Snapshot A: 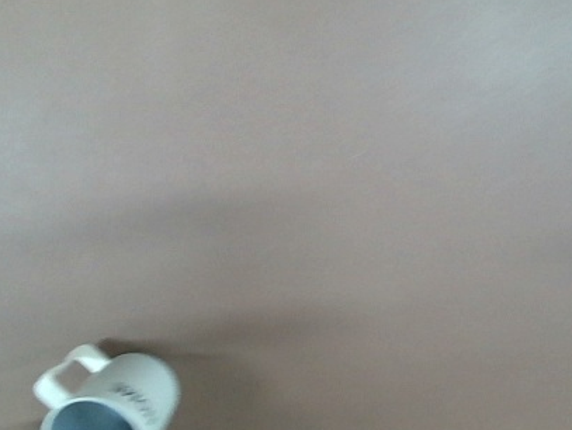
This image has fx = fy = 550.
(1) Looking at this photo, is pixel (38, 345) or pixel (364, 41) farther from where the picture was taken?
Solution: pixel (38, 345)
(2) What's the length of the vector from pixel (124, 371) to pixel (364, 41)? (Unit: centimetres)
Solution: 34.5
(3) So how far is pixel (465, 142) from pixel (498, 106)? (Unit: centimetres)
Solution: 3.9
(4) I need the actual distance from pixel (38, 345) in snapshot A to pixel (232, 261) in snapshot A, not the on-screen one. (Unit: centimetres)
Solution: 20.4
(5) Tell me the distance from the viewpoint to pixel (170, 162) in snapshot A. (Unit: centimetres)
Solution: 48.1
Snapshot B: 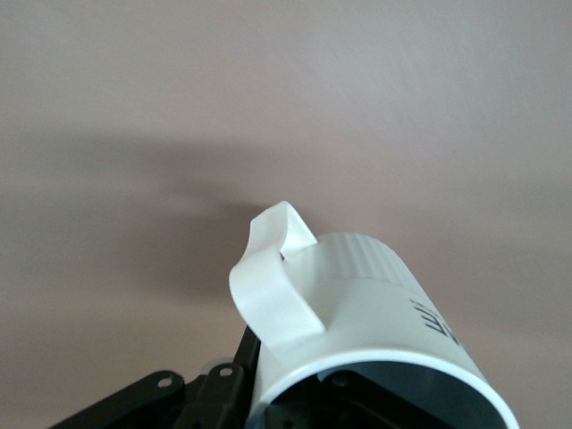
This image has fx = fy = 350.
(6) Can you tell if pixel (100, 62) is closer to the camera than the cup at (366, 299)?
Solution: no
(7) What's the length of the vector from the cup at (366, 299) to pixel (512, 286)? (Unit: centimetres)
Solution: 26.3
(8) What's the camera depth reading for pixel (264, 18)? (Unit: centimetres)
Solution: 25.0
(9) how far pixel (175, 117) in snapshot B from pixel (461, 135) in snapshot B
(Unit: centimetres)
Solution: 22.8
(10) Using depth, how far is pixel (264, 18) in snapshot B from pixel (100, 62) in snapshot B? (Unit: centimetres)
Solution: 12.8
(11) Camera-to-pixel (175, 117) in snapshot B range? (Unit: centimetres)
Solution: 27.1
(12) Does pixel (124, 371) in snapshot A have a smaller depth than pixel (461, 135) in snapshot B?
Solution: no
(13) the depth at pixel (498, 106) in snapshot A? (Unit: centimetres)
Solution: 44.3
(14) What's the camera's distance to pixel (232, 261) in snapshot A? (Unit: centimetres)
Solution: 49.0
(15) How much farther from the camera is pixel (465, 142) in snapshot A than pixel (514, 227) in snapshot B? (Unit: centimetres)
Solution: 15.3
